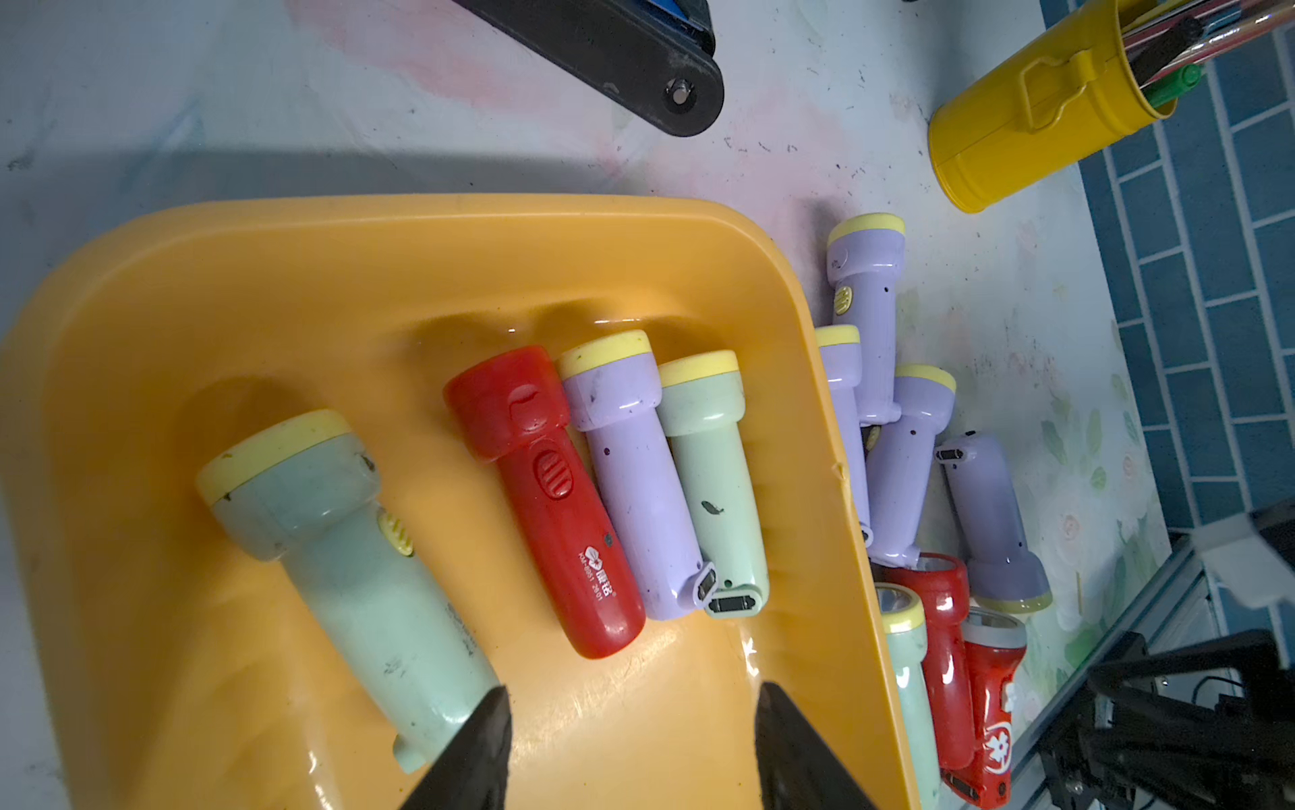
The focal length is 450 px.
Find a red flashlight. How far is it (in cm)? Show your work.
Pixel: (506, 397)
Opposite edges: (488, 360), (629, 642)
Size in pixels = √((629 − 488)² + (642 − 360)²) = 315 px
True size ≈ 11.8 cm
Depth = focal length × true size / size in pixels = 450 × 11.8 / 315 = 16.9 cm
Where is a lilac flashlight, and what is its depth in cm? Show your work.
Pixel: (924, 383)
Opposite edges: (879, 563), (925, 365)
Size in pixels = √((925 − 879)² + (563 − 365)²) = 203 px
True size ≈ 12.2 cm
Depth = focal length × true size / size in pixels = 450 × 12.2 / 203 = 27.0 cm
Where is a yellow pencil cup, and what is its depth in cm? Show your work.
Pixel: (1059, 102)
Opposite edges: (1024, 47), (1080, 158)
Size in pixels = √((1080 − 1024)² + (158 − 47)²) = 124 px
True size ≈ 8.5 cm
Depth = focal length × true size / size in pixels = 450 × 8.5 / 124 = 30.8 cm
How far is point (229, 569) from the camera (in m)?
0.157
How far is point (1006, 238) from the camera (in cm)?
42.6
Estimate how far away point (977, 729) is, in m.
0.296
